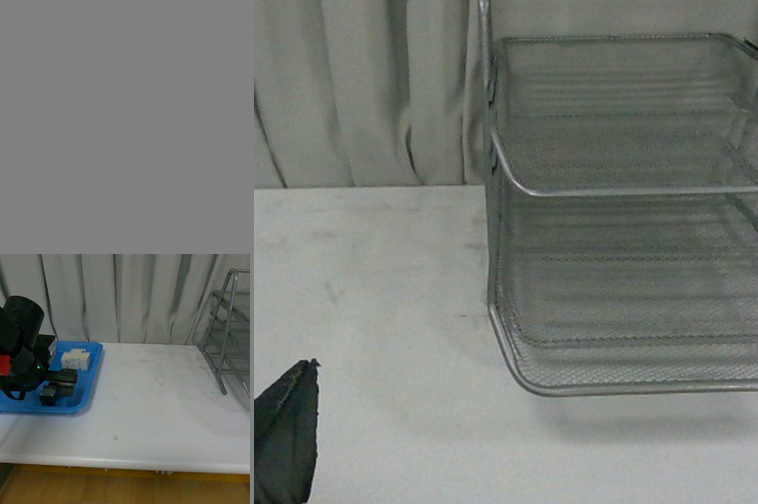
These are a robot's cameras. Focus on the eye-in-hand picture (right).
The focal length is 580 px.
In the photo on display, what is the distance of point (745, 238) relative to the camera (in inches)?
24.65

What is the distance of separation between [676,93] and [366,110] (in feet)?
1.190

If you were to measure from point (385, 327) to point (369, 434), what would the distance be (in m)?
0.121

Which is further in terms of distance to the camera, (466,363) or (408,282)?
(408,282)

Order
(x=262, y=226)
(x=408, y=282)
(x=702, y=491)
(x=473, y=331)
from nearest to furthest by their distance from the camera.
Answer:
(x=702, y=491), (x=473, y=331), (x=408, y=282), (x=262, y=226)

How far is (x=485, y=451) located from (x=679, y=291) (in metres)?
0.254

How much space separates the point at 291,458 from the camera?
0.283 ft

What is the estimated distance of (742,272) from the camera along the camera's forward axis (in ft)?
1.883

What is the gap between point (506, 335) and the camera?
1.069 ft

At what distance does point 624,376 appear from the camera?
1.038ft

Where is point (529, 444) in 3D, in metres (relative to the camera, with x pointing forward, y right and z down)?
(0.408, 0.016, 0.135)

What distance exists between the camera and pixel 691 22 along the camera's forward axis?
24.81 inches

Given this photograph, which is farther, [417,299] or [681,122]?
[681,122]

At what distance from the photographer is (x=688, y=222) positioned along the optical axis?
659 mm

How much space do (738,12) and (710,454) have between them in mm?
472

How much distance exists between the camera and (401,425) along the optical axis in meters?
0.422

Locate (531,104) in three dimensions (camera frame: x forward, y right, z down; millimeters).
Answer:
(691, 30, -179)

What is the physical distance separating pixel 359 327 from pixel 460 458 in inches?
6.78

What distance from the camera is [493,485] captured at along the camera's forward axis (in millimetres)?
380

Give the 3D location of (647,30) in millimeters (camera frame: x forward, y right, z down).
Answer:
(644, 160, -250)

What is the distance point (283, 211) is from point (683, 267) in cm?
47.6

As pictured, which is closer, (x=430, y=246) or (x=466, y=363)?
(x=466, y=363)

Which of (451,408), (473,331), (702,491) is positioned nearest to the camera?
(702,491)
